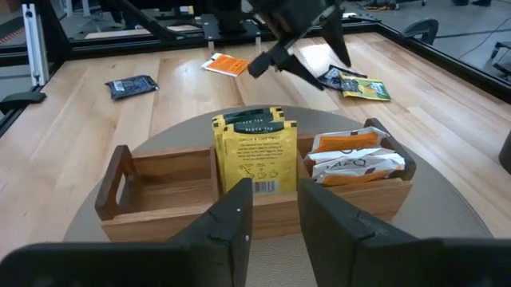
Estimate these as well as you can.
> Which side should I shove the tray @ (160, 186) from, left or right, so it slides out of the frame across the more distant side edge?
left
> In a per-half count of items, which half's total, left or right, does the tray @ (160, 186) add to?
left
